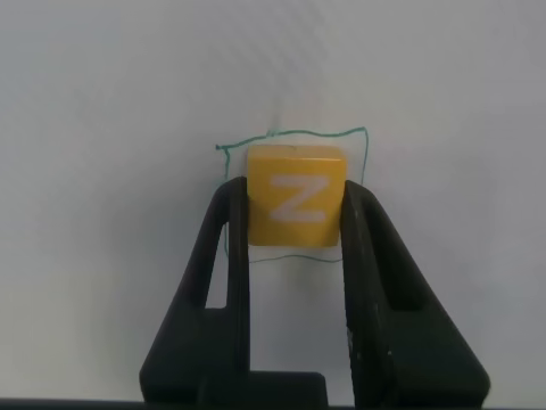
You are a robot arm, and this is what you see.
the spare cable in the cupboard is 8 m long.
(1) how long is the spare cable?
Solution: the spare cable is 8 m long.
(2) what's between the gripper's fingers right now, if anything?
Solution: it has a yellow-orange block with a pale letter on it between its fingers.
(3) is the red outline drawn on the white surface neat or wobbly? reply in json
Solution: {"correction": "the outline is green, not red", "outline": "wobbly"}
(4) 20 cm: is the green square at (350, 136) farther than that from the camera?
Solution: no
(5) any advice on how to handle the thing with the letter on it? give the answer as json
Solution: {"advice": "grip it squarely on two opposite flat sides, and lower it gently before letting go so it doesn't tip"}
